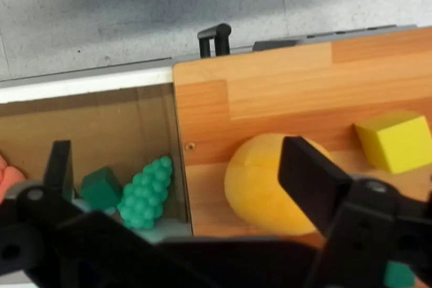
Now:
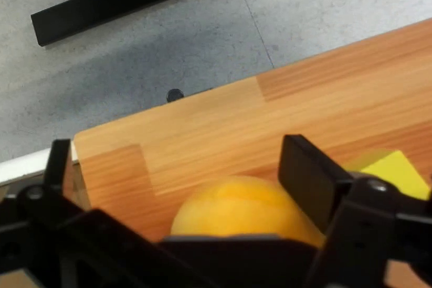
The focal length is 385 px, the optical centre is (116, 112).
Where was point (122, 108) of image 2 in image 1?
[134, 17]
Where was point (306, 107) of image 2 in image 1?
[360, 72]
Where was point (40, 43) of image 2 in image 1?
out of view
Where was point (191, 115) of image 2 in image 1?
[273, 63]
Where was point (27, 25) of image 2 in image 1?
out of view
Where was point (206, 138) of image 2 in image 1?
[280, 83]
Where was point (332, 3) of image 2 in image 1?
out of view
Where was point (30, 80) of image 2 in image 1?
out of view
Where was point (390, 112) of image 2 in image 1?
[418, 85]
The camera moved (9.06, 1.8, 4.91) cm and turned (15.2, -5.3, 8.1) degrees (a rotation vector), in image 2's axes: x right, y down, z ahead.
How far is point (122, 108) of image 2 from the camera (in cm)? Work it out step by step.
Match in image 1: (134, 17)
Lens distortion: small
Without the rotation = (134, 17) rotated by (-15.2, 5.3, -8.1) degrees = (163, 116)
Parallax in x = 163 - 122 = 41 px
Pixels from centre = 163 - 116 = 47 px
Depth = (focal length * move right - pixels from centre * move ahead) / parallax = (385 * 9.06 - 47 * 4.91) / 41 = (3488.1 - 230.77) / 41 = 3257.33 / 41 = 79.4 cm
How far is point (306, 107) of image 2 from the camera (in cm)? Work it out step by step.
Match in image 1: (360, 72)
Lens distortion: small
Without the rotation = (360, 72) rotated by (-15.2, 5.3, -8.1) degrees = (411, 136)
Parallax in x = 411 - 306 = 105 px
Pixels from centre = 411 - 116 = 295 px
Depth = (focal length * move right - pixels from centre * move ahead) / parallax = (385 * 9.06 - 295 * 4.91) / 105 = (3488.1 - 1448.45) / 105 = 2039.65 / 105 = 19.4 cm
